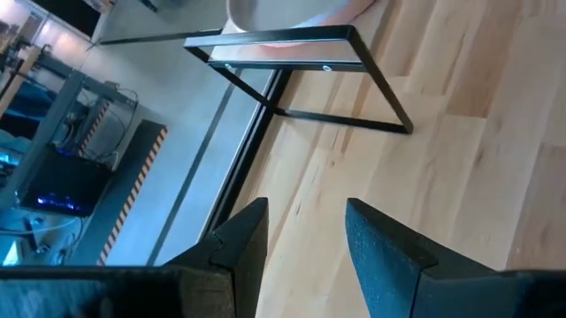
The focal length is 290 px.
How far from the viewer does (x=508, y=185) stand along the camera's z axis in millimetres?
256

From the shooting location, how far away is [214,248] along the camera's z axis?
2.60 inches

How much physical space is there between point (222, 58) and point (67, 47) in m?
5.179

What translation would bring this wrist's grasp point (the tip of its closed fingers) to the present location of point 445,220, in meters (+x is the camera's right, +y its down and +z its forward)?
(0.144, 0.038, 0.165)

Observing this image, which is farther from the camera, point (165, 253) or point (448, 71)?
point (165, 253)

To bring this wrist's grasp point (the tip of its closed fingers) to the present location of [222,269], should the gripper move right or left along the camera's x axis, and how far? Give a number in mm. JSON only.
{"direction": "left", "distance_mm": 23}

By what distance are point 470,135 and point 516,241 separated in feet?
0.348

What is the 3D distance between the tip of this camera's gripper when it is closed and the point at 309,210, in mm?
255

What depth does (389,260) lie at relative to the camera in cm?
7.1

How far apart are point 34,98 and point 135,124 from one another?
0.913 meters

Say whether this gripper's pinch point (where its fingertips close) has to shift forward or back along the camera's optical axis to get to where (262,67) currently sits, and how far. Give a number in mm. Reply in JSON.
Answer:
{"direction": "forward", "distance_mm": 175}

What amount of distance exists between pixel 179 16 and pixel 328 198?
3.339 m

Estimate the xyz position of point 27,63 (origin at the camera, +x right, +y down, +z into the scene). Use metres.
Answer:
(-2.024, -0.774, 2.233)

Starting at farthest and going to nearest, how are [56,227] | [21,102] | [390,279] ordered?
[56,227], [21,102], [390,279]

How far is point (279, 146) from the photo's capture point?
423 mm

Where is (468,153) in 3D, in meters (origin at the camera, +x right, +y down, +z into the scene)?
(0.183, -0.008, 0.283)

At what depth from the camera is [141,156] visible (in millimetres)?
2423

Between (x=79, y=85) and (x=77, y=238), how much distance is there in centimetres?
137.6

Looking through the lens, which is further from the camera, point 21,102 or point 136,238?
point 21,102

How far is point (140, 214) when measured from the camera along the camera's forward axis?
214.5 cm

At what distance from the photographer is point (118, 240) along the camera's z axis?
2.186m

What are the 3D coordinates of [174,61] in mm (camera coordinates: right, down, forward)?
(-1054, -958, 2728)

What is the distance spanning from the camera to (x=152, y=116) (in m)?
2.591

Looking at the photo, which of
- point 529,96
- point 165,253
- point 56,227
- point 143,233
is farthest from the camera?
point 56,227

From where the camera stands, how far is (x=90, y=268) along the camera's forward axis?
36 millimetres

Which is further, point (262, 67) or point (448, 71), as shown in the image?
point (448, 71)

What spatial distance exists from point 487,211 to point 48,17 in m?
5.485
